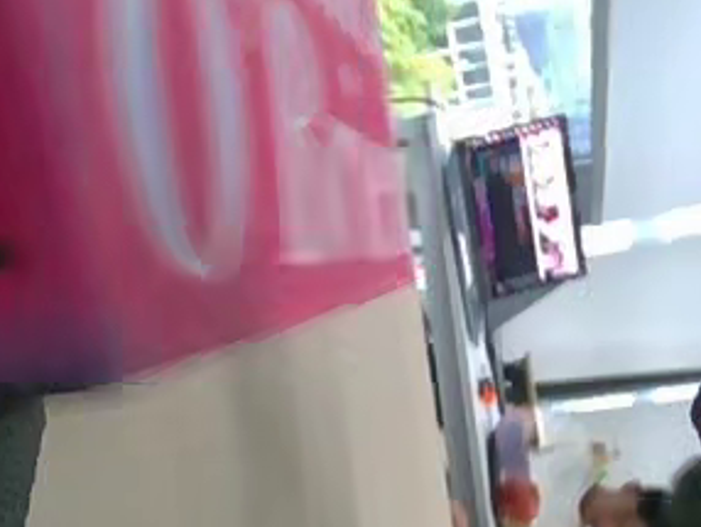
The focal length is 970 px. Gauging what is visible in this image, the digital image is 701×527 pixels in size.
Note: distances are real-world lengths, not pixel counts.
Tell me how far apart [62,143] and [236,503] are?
0.196m

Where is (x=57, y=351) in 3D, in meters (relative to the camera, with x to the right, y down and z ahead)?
(-0.022, 0.007, 0.072)

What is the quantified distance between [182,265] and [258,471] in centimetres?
19.6

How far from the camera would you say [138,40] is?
0.092m

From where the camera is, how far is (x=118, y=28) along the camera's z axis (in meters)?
0.087

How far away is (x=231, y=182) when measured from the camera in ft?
0.363

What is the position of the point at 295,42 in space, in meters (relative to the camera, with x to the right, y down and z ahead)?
(-0.009, -0.034, 0.151)

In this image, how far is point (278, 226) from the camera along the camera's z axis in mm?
126

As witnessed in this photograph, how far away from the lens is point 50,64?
2.91 inches

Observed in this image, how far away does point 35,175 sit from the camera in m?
0.072

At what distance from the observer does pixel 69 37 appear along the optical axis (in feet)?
0.254

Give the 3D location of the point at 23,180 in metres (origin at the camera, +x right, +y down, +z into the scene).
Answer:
(-0.025, -0.006, 0.072)

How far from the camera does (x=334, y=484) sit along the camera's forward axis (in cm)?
35.8

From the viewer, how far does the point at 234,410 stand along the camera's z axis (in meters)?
0.267
